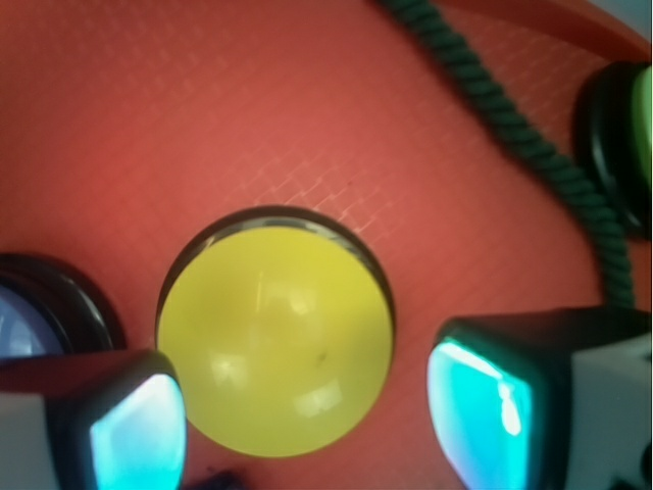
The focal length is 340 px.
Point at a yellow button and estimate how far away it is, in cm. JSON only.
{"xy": [275, 321], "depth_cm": 9.6}
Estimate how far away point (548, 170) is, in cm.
13.0
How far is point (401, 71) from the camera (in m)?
0.13
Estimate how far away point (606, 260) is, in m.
0.14
